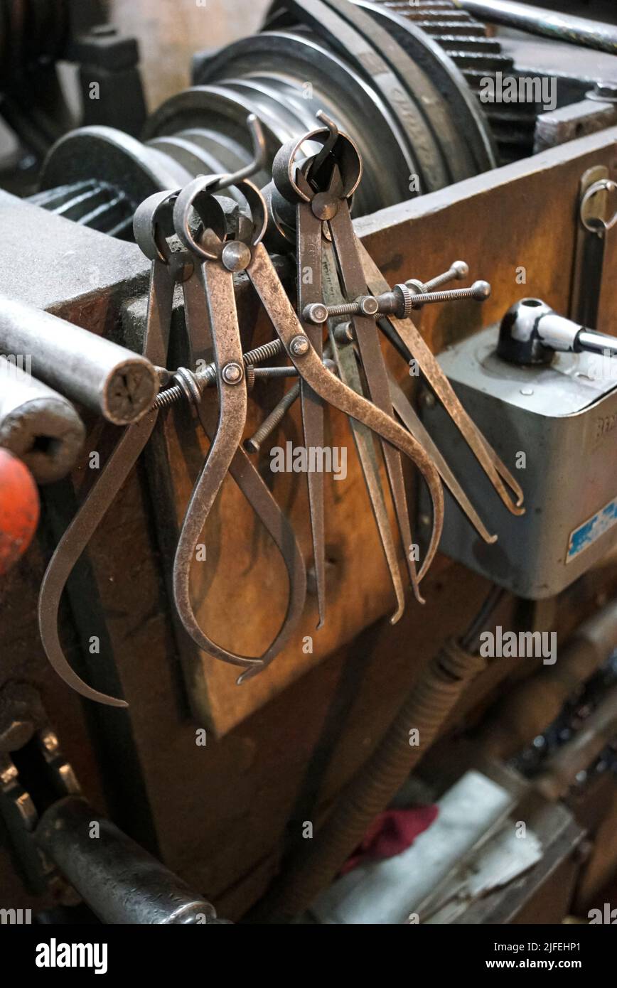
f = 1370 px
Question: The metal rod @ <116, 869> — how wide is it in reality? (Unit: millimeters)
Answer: 28 mm

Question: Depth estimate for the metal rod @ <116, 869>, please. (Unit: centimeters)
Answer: 49.6 cm

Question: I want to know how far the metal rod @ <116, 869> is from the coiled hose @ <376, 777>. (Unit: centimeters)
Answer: 16.8 cm

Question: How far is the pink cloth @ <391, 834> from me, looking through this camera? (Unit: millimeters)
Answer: 700 mm

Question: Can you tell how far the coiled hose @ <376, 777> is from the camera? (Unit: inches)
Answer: 24.8 in

